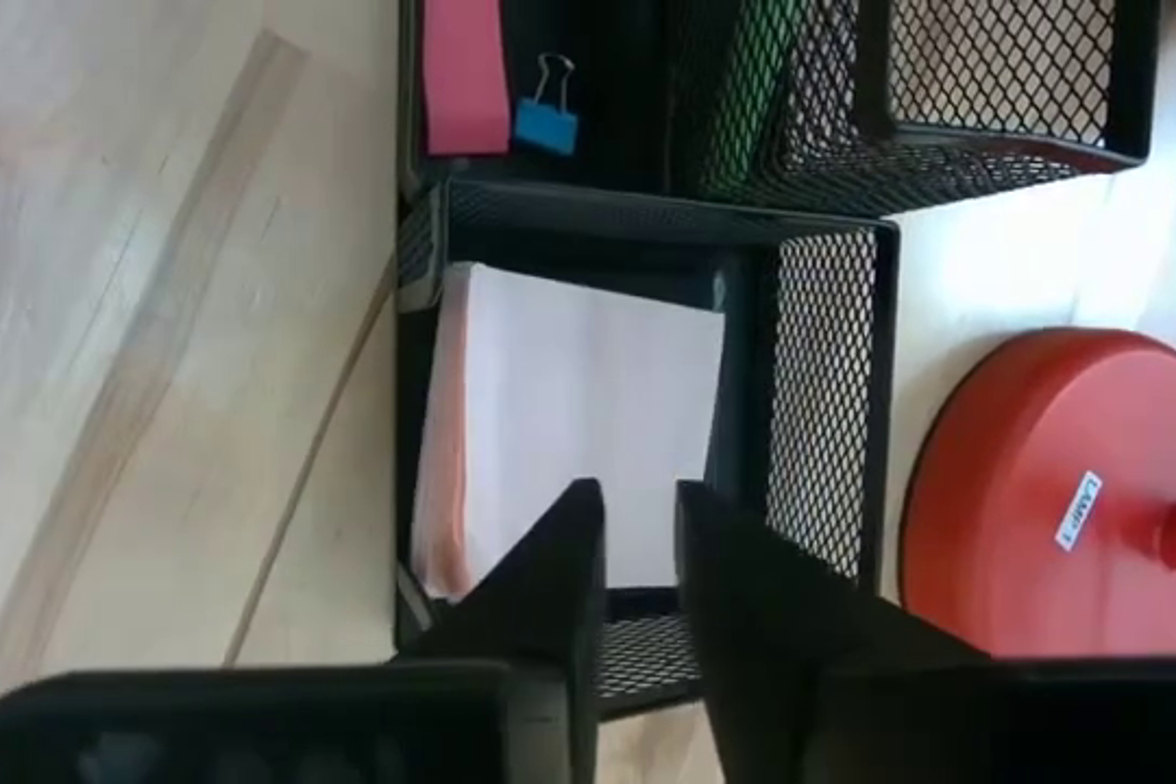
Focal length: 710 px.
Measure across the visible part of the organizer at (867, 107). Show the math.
Actual size ~ 8.8 cm
Edges: (674, 107), (1150, 107)
Size in the image = 1150 - 674 = 476 px
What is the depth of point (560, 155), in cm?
17.3
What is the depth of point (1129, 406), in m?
0.240
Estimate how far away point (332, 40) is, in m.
0.162
